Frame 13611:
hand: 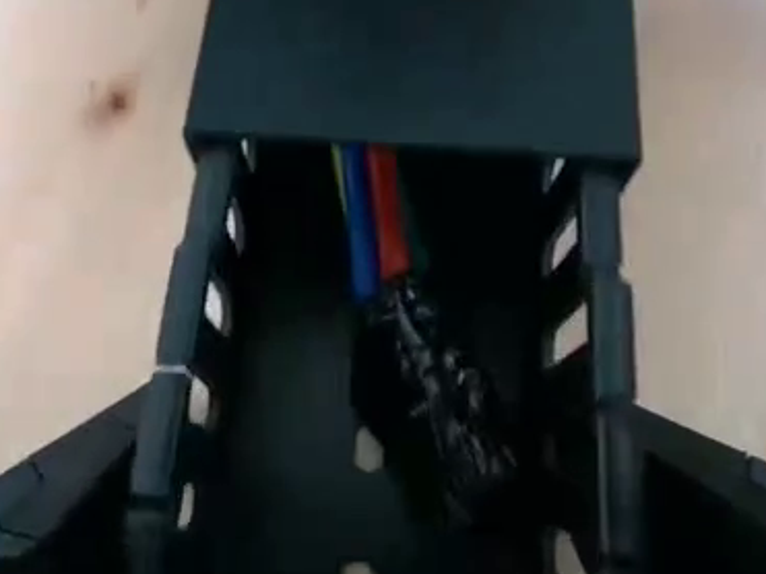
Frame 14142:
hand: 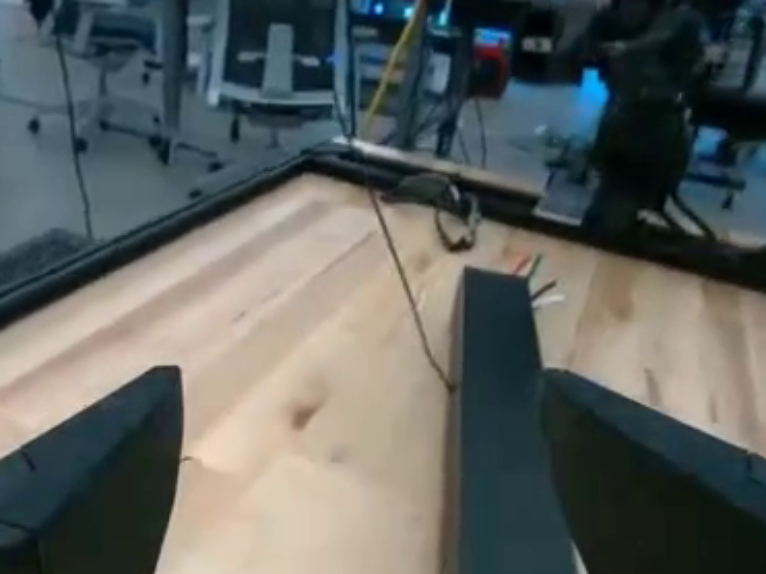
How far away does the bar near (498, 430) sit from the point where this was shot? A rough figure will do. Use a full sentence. From where the picture was taken, the bar near (498, 430) is about 355mm away.
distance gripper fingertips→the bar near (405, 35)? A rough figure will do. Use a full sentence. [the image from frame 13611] Distance from the claw tips to the bar near (405, 35) is estimated at 57mm.
